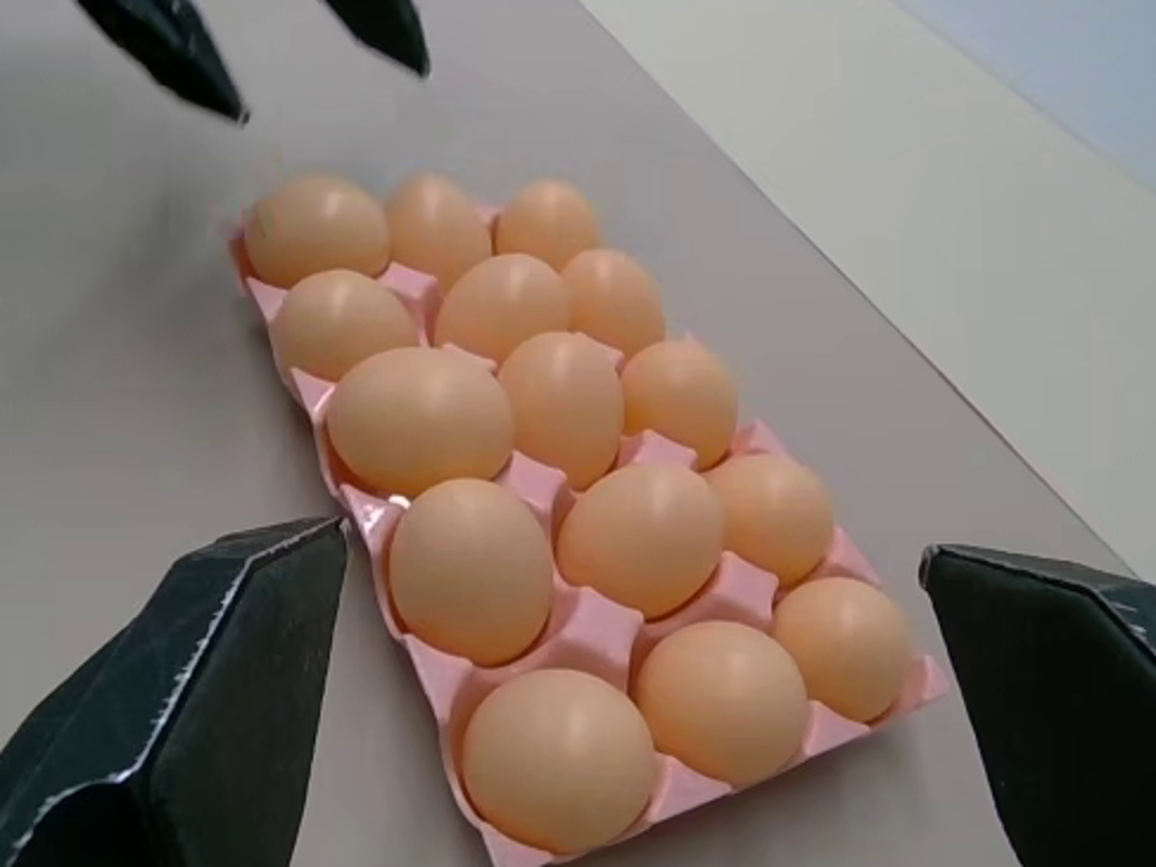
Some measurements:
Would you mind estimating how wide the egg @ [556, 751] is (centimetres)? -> 4.1 centimetres wide.
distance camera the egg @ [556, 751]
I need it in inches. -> I'd estimate 7.7 inches.
